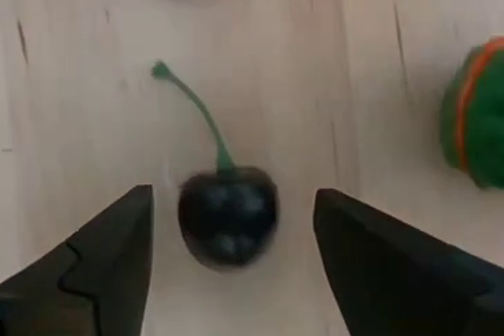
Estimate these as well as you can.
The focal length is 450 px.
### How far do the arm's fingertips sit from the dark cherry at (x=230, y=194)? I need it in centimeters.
Around 0.6 cm, I'd say.

